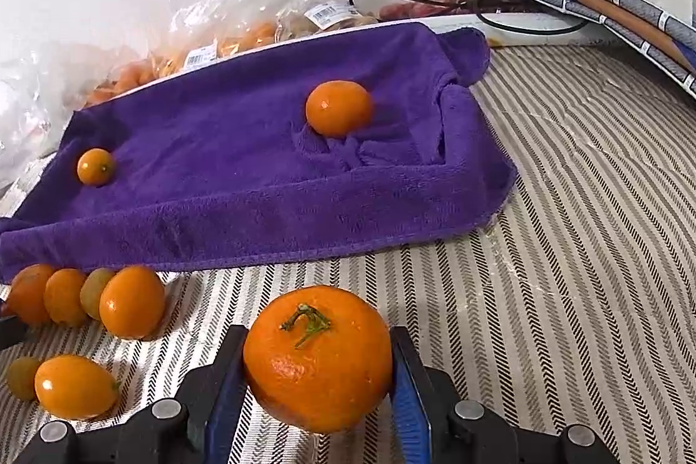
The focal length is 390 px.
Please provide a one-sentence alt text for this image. A gripper holds an orange citrus fruit above a striped fabric, with a purple cloth and more fruit nearby.
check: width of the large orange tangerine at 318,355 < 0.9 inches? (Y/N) N
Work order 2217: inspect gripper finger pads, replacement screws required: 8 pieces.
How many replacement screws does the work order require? 8 pieces
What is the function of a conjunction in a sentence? A conjunction joins words, phrases or clauses together.
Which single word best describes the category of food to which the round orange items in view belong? Fruit
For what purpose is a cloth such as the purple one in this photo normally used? A cloth of this kind is normally used for drying or wiping things.
